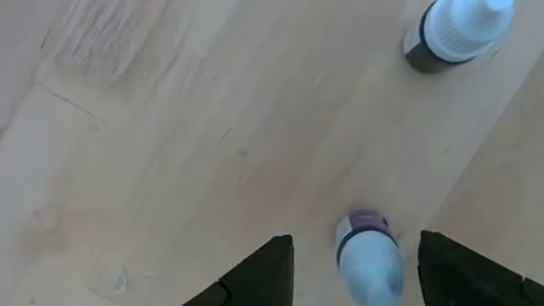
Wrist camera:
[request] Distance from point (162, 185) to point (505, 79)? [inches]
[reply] 4.7 in.
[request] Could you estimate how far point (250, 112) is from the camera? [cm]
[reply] 12.9 cm.
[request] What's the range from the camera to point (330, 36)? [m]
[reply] 0.125 m.
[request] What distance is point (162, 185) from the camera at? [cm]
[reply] 13.3 cm.
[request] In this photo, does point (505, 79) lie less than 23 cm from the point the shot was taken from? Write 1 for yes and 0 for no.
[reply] 1
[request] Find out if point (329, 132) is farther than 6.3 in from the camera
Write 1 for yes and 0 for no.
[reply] 0
